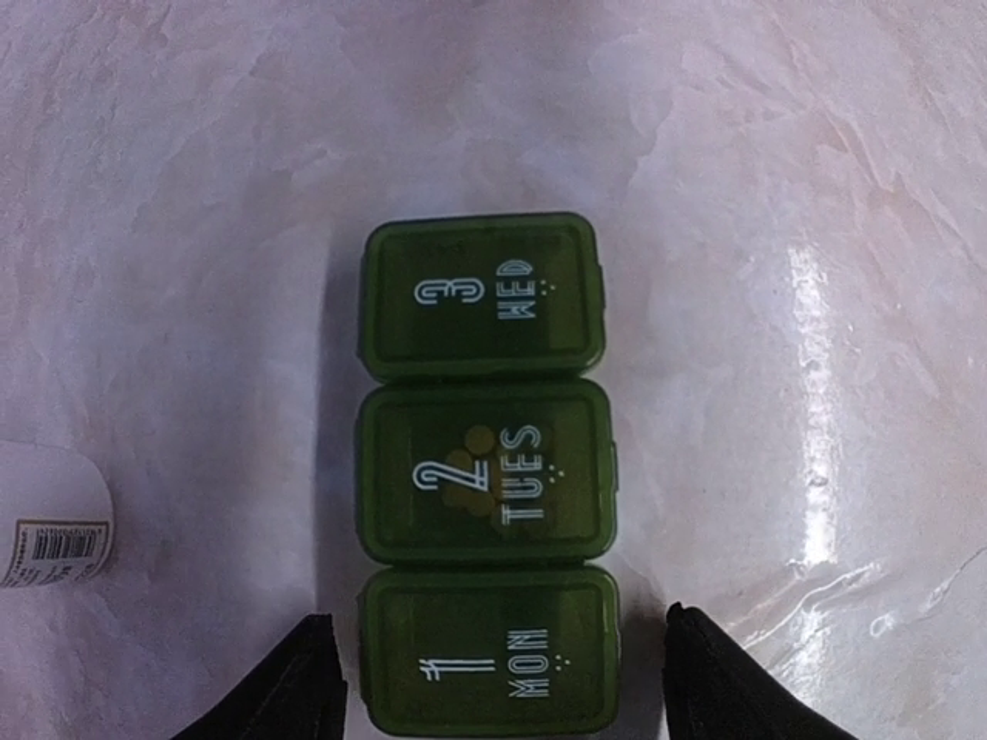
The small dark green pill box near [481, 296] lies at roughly 8.8 centimetres from the camera.
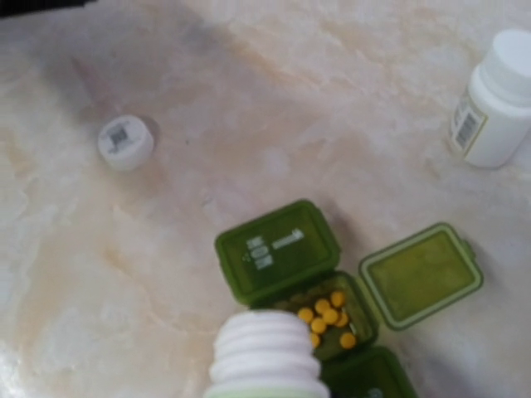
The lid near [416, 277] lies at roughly 14.3 centimetres from the camera.
